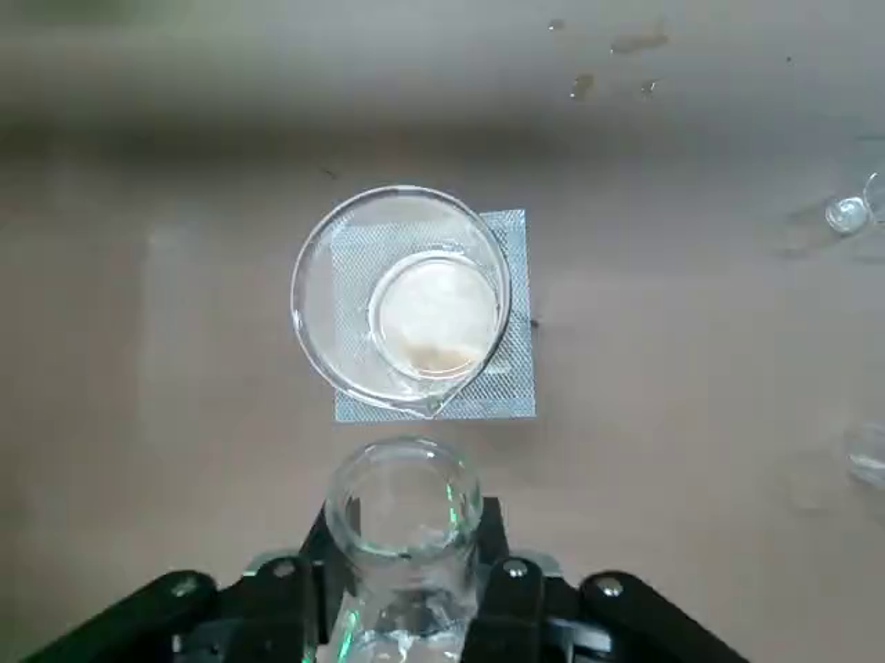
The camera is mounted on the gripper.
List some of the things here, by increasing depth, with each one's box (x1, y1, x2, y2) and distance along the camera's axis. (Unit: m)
1. small clear glass object: [324, 438, 483, 663]; 0.142 m
2. blue mesh square pad: [332, 210, 537, 423]; 0.327 m
3. small clear glass object: [290, 185, 510, 419]; 0.334 m
4. small clear glass object: [826, 196, 868, 236]; 0.426 m

